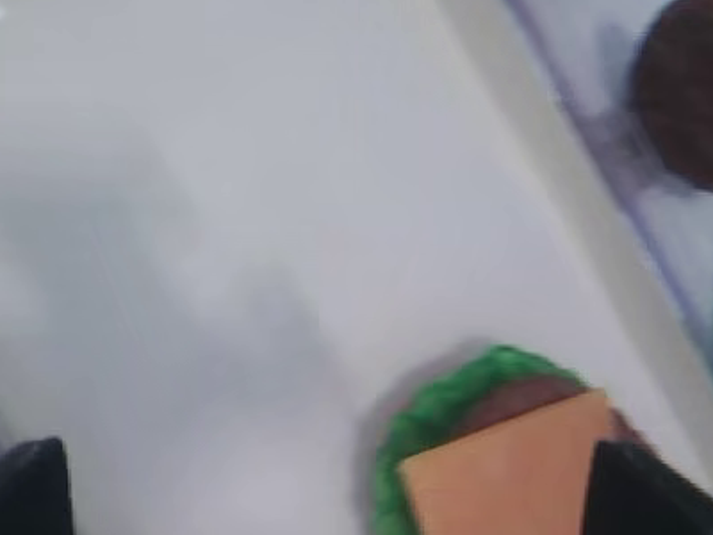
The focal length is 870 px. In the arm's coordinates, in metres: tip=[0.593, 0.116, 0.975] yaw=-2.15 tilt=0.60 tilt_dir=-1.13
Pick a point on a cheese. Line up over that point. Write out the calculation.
Cheese: at (494, 494)
Going straight down, the gripper lands at: (134, 422)
Gap right in the picture ≈ 0.110 m
Gap up in the picture ≈ -0.025 m
Picture right, in the arm's axes = (cos(yaw), sin(yaw)) = (cos(-2.15), sin(-2.15)) = (-0.547, -0.837)
Picture up, in the arm's axes = (-sin(yaw), cos(yaw)) = (0.837, -0.547)
Move = gap right × picture right + gap up × picture up = 0.110 × (-0.547, -0.837) + (-0.025) × (0.837, -0.547) = (-0.081, -0.078) m
New position = tip + move = (0.593, 0.116) + (-0.081, -0.078) = (0.512, 0.038) m
Distance to move = √((-0.081)² + (-0.078)²) = 0.112 m
Already lined up (within 0.02 m)? 0.112 ≥ 0.02, so no
